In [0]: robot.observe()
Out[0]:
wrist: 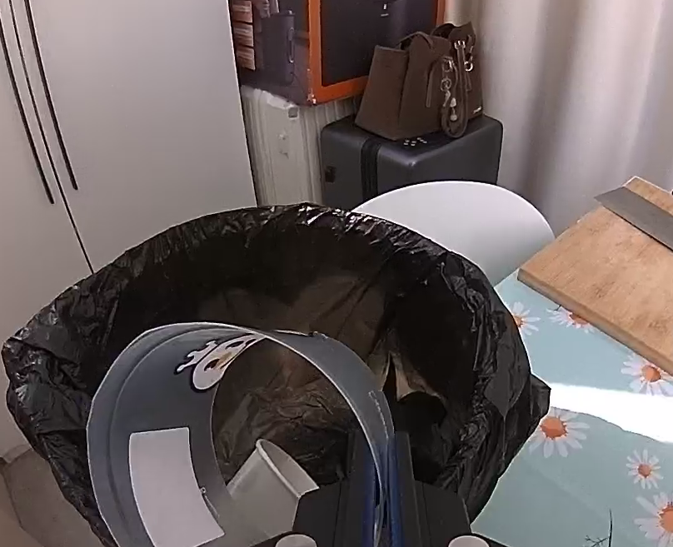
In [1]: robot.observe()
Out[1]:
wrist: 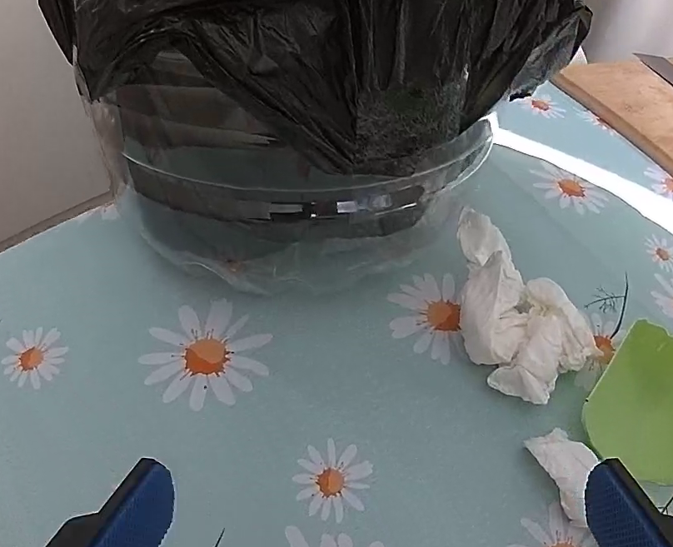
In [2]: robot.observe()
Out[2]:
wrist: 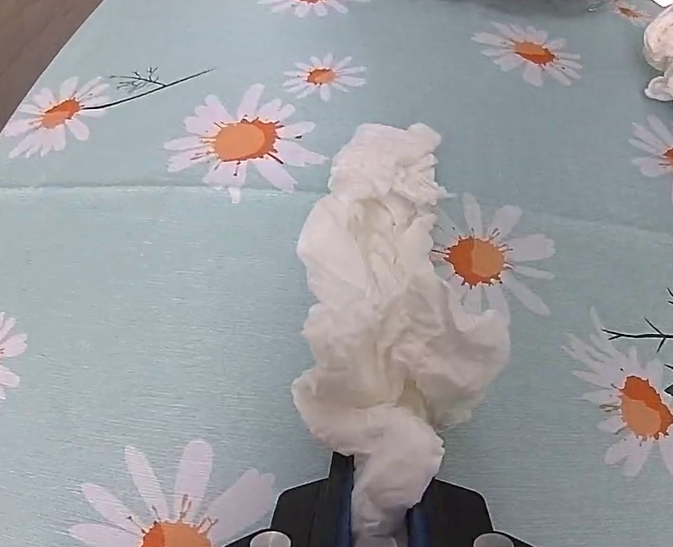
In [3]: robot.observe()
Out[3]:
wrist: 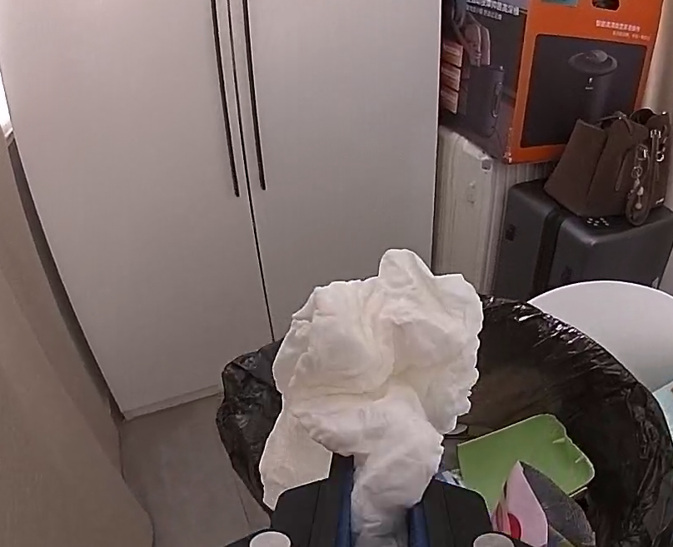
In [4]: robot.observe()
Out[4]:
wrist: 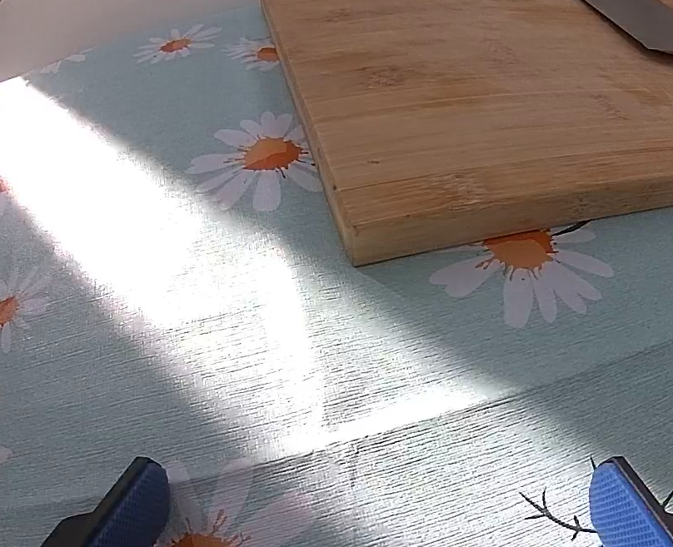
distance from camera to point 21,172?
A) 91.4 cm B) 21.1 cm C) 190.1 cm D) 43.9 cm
B
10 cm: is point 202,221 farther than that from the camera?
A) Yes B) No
A
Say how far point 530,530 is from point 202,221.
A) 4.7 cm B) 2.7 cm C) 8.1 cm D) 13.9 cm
D
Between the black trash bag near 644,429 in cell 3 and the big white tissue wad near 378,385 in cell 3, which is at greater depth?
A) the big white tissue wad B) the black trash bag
B
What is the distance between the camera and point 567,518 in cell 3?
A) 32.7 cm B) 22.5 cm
B
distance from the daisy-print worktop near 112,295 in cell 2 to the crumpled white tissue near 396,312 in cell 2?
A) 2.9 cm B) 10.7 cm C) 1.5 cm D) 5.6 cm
B
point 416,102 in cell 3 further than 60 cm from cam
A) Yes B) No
A
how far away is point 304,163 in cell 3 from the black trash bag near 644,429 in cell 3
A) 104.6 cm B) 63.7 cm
A
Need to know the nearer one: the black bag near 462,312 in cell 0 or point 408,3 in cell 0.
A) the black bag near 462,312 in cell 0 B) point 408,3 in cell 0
A
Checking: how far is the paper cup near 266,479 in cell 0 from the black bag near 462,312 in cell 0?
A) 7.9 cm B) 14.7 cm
B
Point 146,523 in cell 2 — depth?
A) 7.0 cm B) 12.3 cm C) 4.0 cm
B
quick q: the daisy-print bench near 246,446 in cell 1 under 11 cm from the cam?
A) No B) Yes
A
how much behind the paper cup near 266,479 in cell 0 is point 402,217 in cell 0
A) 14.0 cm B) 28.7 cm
B
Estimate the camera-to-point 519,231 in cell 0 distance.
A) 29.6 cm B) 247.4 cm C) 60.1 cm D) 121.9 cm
C
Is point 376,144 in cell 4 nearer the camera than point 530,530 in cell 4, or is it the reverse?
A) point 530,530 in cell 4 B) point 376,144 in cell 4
A
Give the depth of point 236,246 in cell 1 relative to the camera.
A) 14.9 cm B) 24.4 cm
B
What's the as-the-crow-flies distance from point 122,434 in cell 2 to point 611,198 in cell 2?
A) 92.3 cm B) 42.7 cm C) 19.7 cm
C
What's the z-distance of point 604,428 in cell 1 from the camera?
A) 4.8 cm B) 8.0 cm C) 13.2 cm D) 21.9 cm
D
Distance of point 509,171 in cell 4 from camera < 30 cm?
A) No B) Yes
B
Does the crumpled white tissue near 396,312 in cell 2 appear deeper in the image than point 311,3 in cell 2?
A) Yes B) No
B
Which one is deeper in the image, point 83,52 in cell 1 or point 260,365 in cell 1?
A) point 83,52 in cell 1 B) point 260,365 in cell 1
B
